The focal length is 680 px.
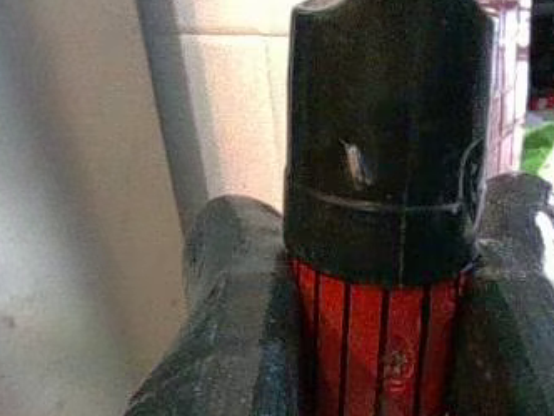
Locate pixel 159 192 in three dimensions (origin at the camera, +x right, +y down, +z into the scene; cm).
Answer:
(-13.1, -1.7, 77.0)

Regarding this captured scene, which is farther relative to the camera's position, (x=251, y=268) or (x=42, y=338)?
(x=42, y=338)

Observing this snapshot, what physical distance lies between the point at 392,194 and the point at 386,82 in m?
0.011

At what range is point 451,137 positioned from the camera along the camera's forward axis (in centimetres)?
6.7

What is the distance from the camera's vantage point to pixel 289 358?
0.069m

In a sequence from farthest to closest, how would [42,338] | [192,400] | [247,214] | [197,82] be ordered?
1. [197,82]
2. [42,338]
3. [247,214]
4. [192,400]

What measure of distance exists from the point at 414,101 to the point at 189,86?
2.667ft

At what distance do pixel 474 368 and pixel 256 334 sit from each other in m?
0.023

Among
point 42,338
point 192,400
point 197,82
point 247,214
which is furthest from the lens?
point 197,82

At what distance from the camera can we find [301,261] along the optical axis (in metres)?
0.077

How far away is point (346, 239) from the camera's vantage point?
0.071 m

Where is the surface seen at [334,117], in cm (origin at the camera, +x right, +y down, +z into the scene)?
(0.6, -0.9, 6.8)

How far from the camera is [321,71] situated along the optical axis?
0.068m

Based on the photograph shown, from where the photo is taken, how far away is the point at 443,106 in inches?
2.61

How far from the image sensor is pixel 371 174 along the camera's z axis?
0.223ft

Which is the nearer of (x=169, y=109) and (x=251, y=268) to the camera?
(x=251, y=268)

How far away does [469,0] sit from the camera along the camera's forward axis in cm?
6.4

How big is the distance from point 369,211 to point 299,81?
0.050 ft

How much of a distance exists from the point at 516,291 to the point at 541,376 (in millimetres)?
13

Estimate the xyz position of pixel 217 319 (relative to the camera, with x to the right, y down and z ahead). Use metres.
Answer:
(-0.006, 0.012, 0.071)

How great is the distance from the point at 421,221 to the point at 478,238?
1.2 centimetres

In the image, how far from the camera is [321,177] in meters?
0.071

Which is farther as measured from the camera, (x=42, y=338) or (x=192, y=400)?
(x=42, y=338)
